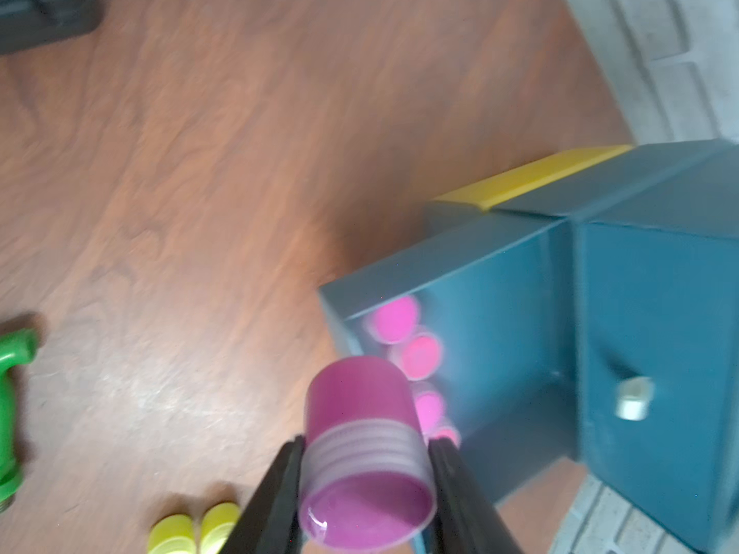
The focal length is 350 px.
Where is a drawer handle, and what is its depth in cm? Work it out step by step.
Location: (636, 391)
Endpoints: (633, 420), (636, 377)
Size in the image = √((636 - 633)² + (420 - 377)²) = 43 px
Physical size ≈ 2.3 cm
Distance = focal length × physical size / size in the image = 350 × 2.3 / 43 = 18.7 cm
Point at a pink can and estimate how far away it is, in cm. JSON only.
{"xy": [368, 482], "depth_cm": 7.4}
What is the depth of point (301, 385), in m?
0.32
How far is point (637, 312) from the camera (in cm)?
18.7
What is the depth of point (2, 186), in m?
0.20
